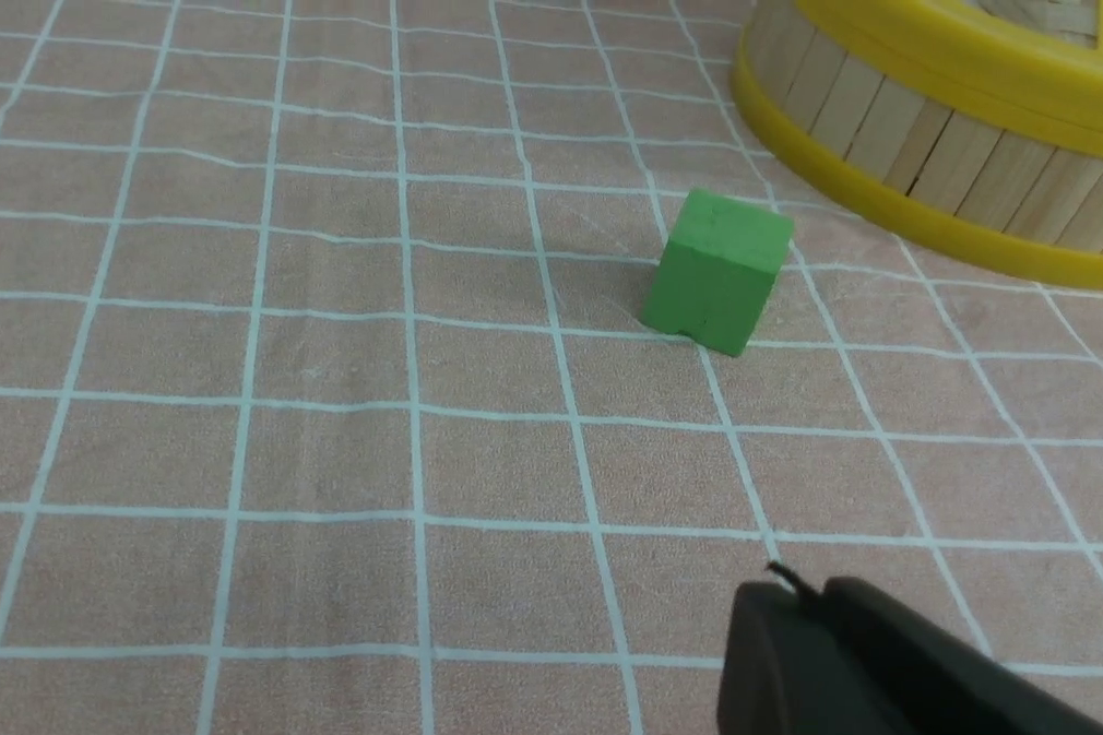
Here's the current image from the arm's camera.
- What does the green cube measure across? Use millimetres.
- About 35 mm
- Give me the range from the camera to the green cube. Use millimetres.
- About 306 mm
